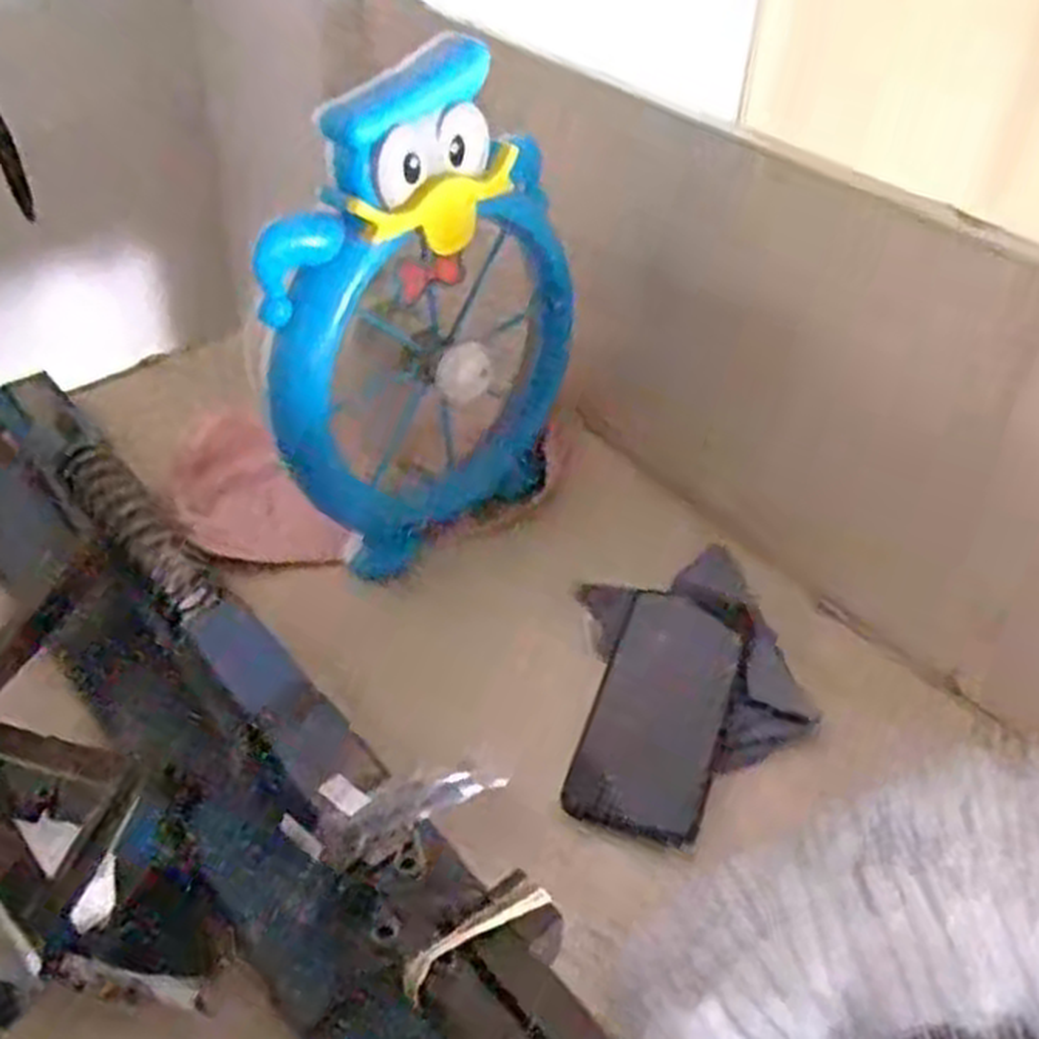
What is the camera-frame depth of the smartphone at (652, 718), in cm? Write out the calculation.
Edge pixels: (687, 598), (617, 832)
True size across the view ≈ 14.2 cm
Apparent size = √((687 - 617)² + (832 - 598)²) = 244 px
Focal length ≈ 1030 px
Depth = focal length · true size / apparent size = 1030 · 14.2 / 244 = 59.9 cm
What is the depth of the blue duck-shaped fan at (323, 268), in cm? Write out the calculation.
Edge pixels: (349, 90), (460, 519)
True size across the view ≈ 27.2 cm
Apparent size = √((460 - 349)² + (519 - 90)²) = 443 px
Depth = focal length · true size / apparent size = 1030 · 27.2 / 443 = 63.2 cm
